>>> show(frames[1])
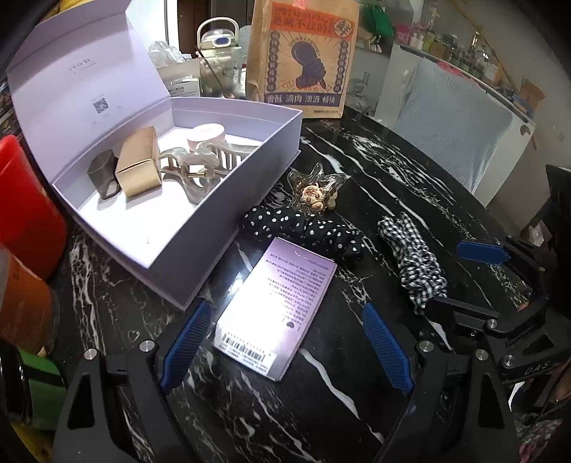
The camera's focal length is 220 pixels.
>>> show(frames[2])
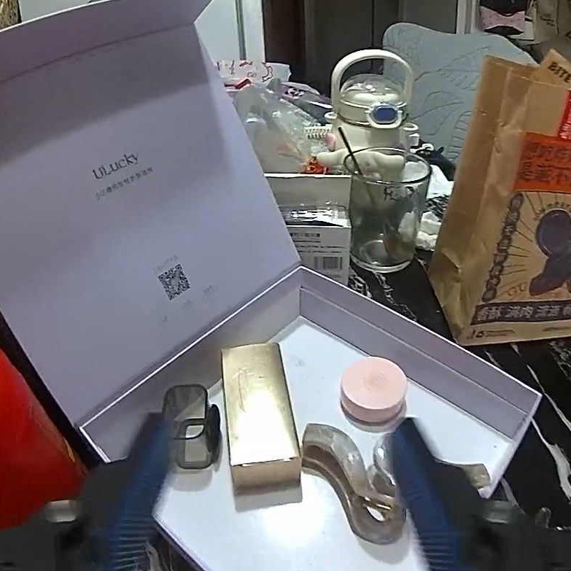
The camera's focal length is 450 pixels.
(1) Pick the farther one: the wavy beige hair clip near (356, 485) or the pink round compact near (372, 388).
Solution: The pink round compact is further.
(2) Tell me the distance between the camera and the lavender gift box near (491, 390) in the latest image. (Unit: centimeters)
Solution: I'd estimate 29.5 cm.
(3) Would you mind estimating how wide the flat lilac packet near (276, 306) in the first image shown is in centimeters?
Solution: It measures about 5.0 cm.
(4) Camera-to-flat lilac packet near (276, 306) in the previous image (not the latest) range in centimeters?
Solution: It's about 13.2 cm away.
